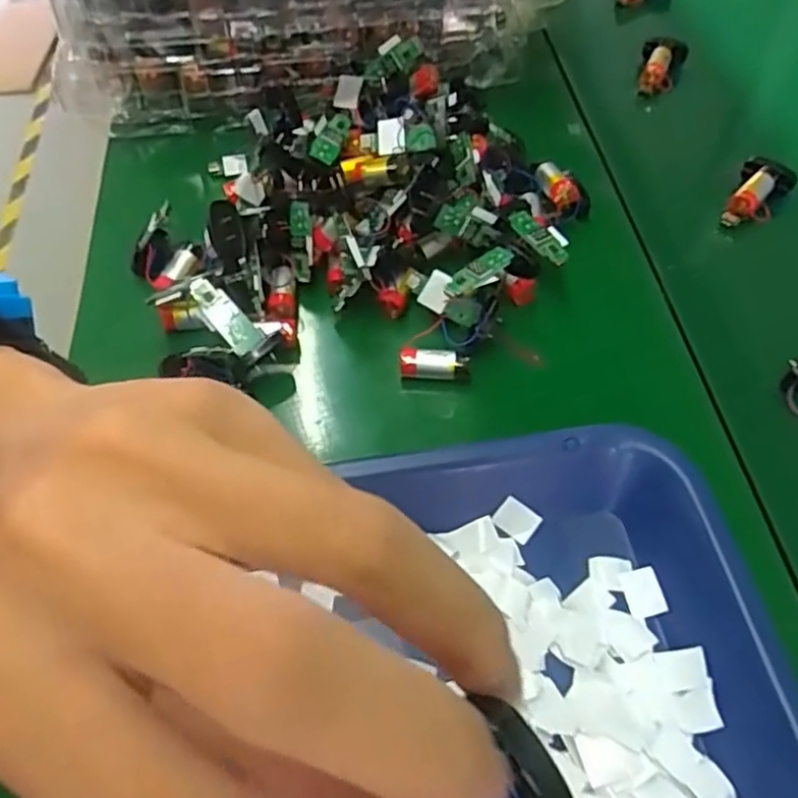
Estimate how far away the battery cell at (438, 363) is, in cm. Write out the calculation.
Edges: (399, 362), (467, 366)
True size ≈ 3.6 cm
Size in the image = √((467 − 399)² + (366 − 362)²) = 68 px
Focal length ≈ 700 px
Distance = focal length × true size / size in the image = 700 × 3.6 / 68 = 37.1 cm
